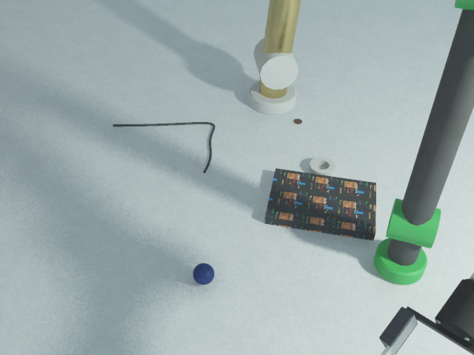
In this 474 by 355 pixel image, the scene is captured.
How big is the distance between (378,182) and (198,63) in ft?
2.15

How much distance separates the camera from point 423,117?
4.768 ft

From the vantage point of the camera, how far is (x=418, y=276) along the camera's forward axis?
1.04m

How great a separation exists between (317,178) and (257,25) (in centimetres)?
77.0

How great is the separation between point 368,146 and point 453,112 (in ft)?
1.80

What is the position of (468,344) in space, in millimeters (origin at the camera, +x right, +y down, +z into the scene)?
(250, 180, 606)

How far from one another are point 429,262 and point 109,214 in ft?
2.14

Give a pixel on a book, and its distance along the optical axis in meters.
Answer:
(322, 204), 1.173 meters

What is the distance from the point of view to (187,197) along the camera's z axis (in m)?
1.21

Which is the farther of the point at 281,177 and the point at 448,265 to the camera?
the point at 281,177

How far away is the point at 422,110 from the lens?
4.849 ft

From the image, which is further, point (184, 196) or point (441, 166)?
point (184, 196)

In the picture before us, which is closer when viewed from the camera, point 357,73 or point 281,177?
point 281,177

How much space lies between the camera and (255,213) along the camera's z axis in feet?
3.87

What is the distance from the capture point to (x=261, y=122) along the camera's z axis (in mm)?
1421

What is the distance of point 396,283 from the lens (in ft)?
3.43

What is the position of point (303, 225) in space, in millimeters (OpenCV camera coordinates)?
(135, 99, 1141)

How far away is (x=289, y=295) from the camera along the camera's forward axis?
3.368 ft
